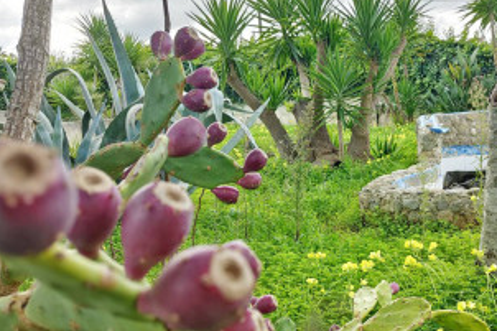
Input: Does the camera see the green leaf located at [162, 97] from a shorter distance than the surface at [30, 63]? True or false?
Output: True.
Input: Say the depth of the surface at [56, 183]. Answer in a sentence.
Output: The surface at [56, 183] lies at roughly 58.2 cm from the camera.
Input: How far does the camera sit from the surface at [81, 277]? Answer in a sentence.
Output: From where the picture was taken, the surface at [81, 277] is about 65.6 cm away.
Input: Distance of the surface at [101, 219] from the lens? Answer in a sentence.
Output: From the viewpoint of this photo, the surface at [101, 219] is 70.9 cm away.
